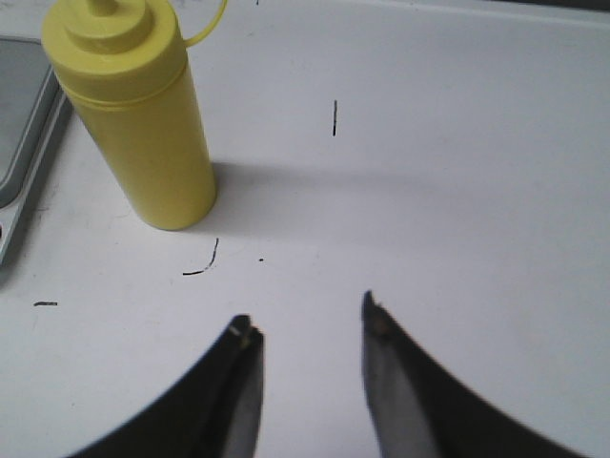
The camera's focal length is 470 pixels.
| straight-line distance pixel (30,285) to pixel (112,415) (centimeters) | 10.8 |
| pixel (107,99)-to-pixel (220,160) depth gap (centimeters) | 16.3 |
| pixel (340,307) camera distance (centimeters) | 33.5 |
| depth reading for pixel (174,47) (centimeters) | 22.2 |
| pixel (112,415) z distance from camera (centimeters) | 29.5 |
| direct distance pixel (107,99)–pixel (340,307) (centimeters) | 20.3 |
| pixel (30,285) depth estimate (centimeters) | 32.8 |
